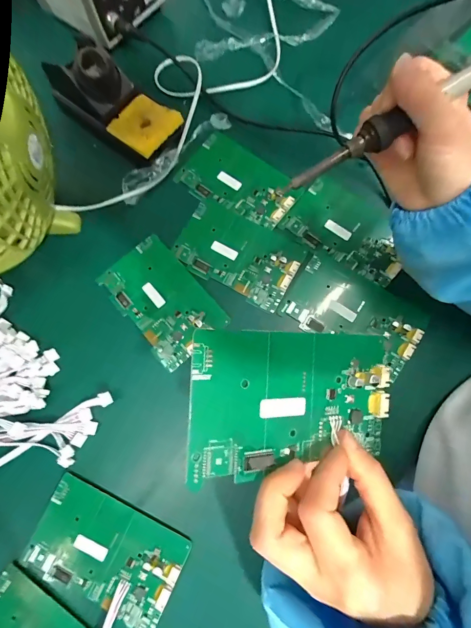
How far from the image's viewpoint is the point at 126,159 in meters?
0.39

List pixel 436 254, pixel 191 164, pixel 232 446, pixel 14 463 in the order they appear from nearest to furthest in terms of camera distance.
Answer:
pixel 232 446, pixel 436 254, pixel 14 463, pixel 191 164

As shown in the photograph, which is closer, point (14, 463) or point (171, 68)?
point (14, 463)

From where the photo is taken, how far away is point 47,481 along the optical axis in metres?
0.30

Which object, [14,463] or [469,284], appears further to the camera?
[14,463]

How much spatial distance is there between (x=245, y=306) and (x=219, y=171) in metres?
0.17

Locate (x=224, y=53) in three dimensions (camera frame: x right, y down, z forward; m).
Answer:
(-0.014, -0.338, 0.425)

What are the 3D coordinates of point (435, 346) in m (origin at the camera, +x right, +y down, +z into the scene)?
(0.196, 0.032, 0.320)

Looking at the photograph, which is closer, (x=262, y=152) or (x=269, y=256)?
(x=269, y=256)

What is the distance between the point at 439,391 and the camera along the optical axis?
0.31 metres

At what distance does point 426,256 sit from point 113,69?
1.214 ft

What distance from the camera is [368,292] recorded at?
1.112 feet

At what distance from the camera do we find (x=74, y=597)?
0.28 metres

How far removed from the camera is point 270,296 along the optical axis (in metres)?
0.34

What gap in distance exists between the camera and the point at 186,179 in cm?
38.1

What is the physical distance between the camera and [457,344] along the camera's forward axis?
319 mm

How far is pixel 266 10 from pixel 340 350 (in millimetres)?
487

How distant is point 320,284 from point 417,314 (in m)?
0.10

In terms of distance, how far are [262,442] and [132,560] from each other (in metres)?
0.20

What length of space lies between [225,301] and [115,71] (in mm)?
277

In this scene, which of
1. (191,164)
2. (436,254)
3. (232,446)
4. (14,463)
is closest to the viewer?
(232,446)

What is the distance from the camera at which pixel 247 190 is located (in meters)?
0.38

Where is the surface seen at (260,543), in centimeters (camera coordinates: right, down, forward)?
(1.2, 11.4, 16.2)
